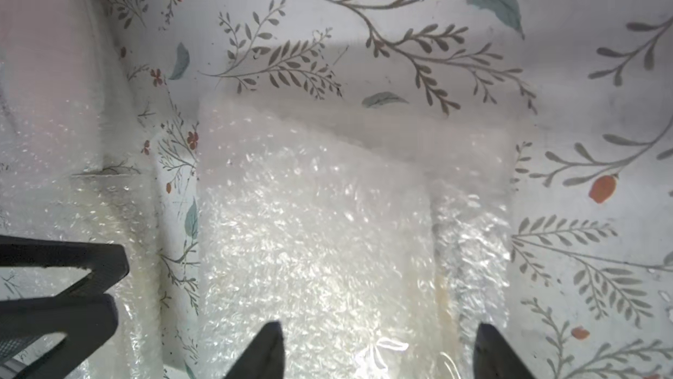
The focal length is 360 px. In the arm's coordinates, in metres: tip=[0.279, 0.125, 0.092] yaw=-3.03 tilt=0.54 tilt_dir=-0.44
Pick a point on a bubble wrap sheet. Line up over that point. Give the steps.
Bubble wrap sheet: at (37, 44)
Where the gripper would land: (464, 222)
Error right in the image ≈ -0.301 m
Error up in the image ≈ 0.079 m
Image right, in the arm's axes = (cos(yaw), sin(yaw)) = (cos(-3.03), sin(-3.03)) = (-0.994, -0.111)
Image up, in the arm's axes = (-sin(yaw), cos(yaw)) = (0.111, -0.994)
Move = error right * image right + error up * image up = -0.301 * (-0.994, -0.111) + 0.079 * (0.111, -0.994) = (0.308, -0.045) m
New position = tip + move = (0.279, 0.125) + (0.308, -0.045) = (0.587, 0.080) m
Length of the move = sqrt(0.308^2 + (-0.045)^2) = 0.311 m
Lined up to begin with (within 0.02 m)? 0.311 >= 0.02, so no
